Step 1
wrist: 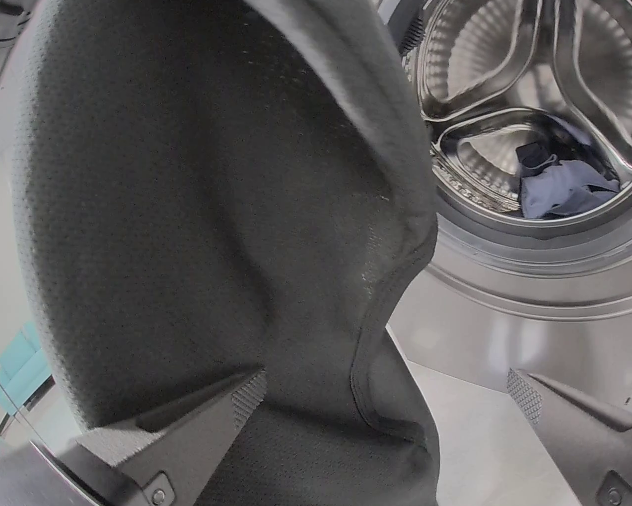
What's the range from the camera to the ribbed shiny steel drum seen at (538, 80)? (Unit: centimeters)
26.4

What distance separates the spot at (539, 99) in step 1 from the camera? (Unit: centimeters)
28.1

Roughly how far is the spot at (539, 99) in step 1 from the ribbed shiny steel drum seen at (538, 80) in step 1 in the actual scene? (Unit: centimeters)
3.3

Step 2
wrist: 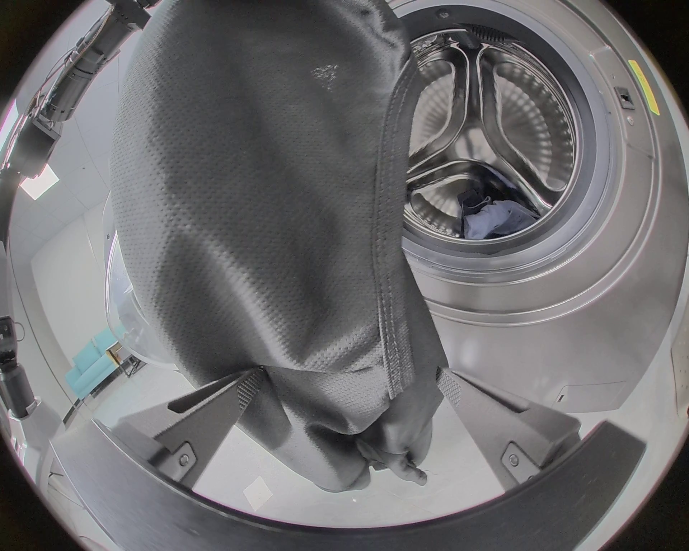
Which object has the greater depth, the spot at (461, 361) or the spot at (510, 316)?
spot at (461, 361)

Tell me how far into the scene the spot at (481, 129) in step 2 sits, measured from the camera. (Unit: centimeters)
27.4

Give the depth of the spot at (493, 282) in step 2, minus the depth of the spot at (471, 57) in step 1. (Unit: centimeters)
-16.0

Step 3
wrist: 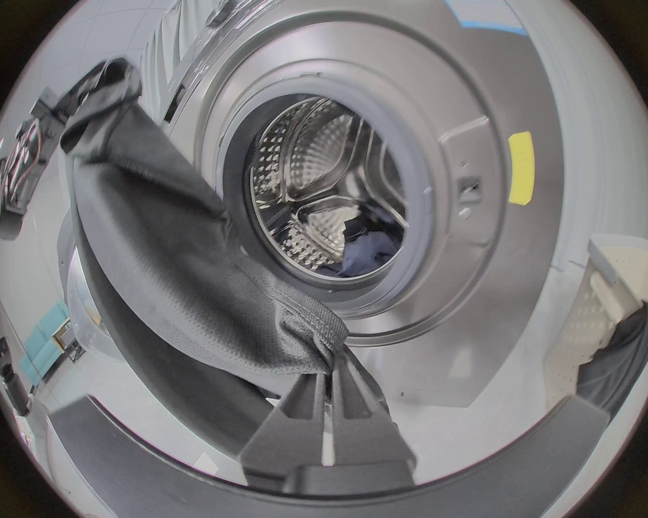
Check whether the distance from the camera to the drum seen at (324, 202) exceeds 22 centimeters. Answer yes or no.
Yes

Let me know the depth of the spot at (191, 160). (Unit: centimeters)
25.1

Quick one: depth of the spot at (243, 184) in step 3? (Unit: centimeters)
29.5

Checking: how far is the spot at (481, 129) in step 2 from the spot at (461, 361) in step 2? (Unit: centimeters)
45.8

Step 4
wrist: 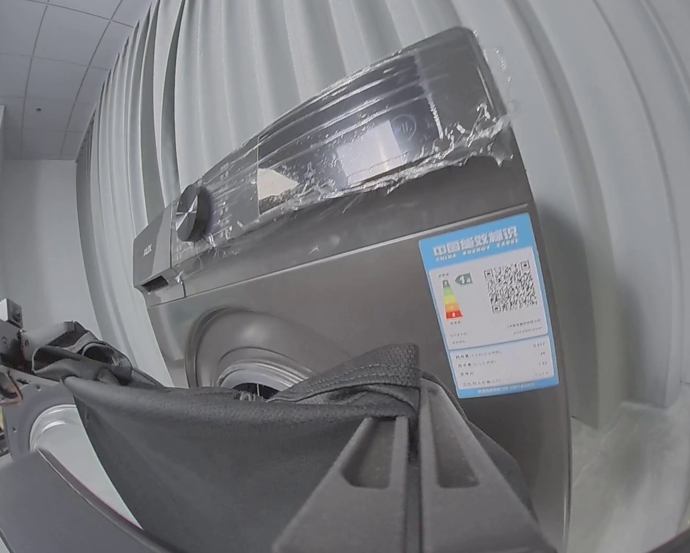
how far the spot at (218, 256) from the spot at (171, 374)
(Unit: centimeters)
34.5

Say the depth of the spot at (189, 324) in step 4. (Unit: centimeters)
35.6

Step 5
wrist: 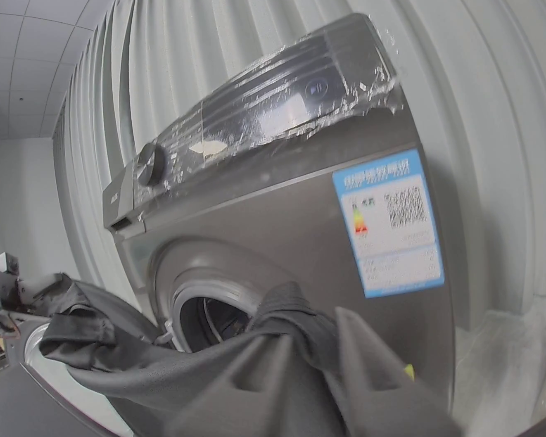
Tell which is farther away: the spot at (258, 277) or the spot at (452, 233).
spot at (452, 233)

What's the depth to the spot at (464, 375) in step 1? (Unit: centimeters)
40.0

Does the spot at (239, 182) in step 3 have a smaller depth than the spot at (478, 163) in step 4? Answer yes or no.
No

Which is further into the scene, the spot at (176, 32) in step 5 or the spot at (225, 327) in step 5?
spot at (176, 32) in step 5

